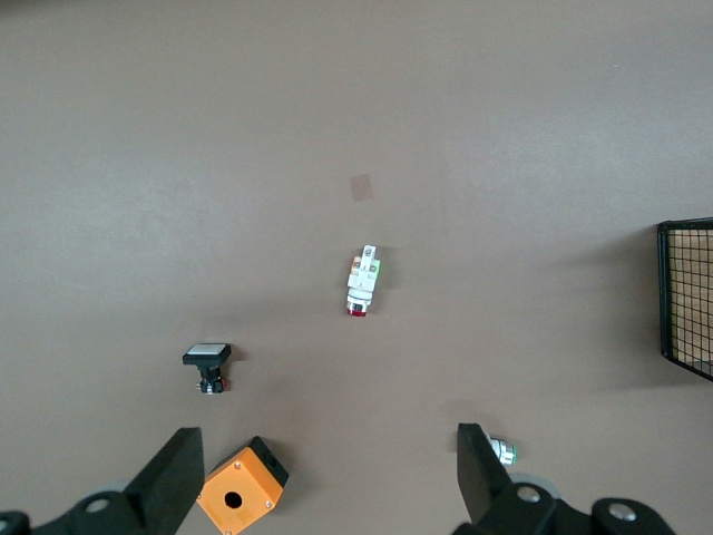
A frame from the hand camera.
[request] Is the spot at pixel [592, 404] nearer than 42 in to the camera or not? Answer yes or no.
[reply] Yes
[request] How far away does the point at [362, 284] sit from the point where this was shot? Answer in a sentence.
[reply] From the viewpoint of this photo, the point at [362, 284] is 20 in away.
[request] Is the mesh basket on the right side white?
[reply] No, it's black.
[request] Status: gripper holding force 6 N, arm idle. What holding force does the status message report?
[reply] 6 N
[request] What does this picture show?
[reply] A plain grey-beige surface seen from above holds a few small electrical-looking parts and an orange and black box, with dark gripper fingers at the bottom and part of a black mesh basket at the right.
